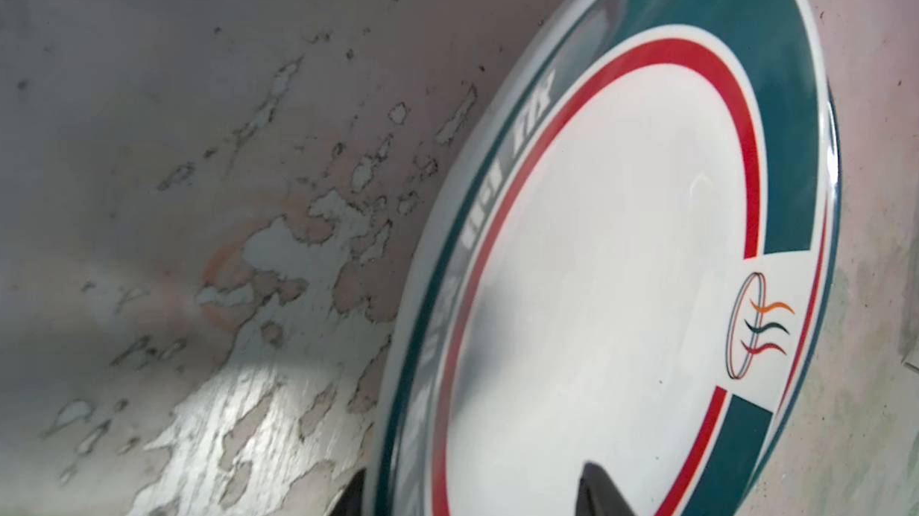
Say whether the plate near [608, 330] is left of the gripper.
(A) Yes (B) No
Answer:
(B) No
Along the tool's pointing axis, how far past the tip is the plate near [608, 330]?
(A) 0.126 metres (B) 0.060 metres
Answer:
(B) 0.060 metres
